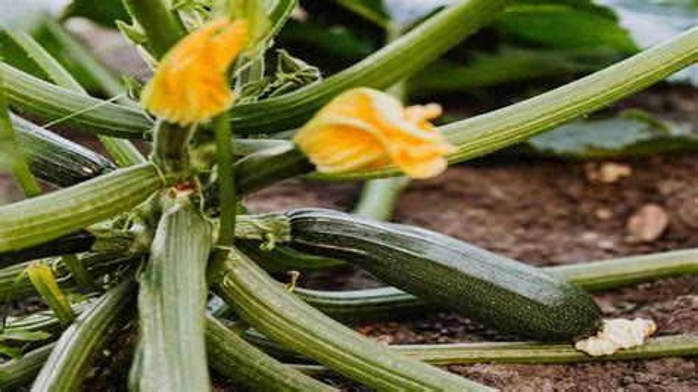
Quick one: is the green zucchini fruit near (x=452, y=274) under 0.07 m wide?
yep
Could you tell me how long the green zucchini fruit near (x=452, y=274) is in the real world? Measure in m.
About 0.19 m, I think.
What is the longest dimension of the orange-yellow flower near (x=374, y=136)? Measure in m.
Maybe 0.07 m.
Need to know the nearer one: the orange-yellow flower near (x=374, y=136) or the green zucchini fruit near (x=452, y=274).
That's the orange-yellow flower.
